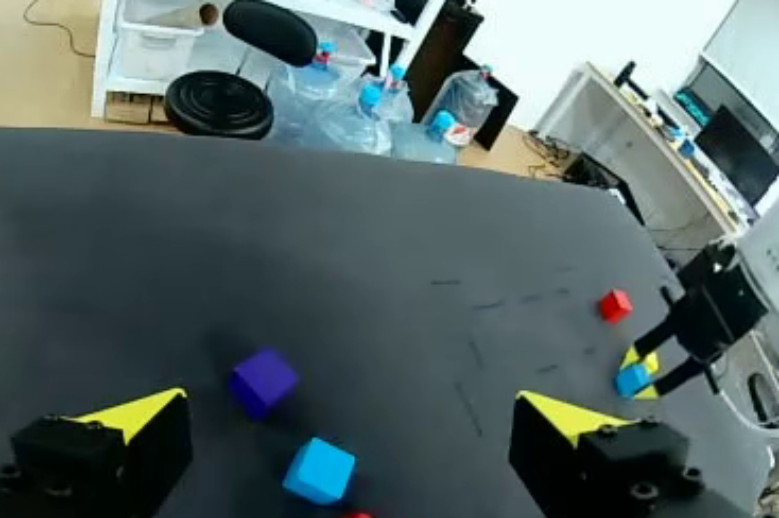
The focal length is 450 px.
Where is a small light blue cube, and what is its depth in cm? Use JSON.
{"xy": [321, 468], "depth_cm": 23.1}
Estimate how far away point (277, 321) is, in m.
0.32
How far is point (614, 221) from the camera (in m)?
0.75
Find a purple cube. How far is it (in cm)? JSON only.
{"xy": [260, 378], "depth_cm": 25.6}
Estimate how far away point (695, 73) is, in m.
2.53
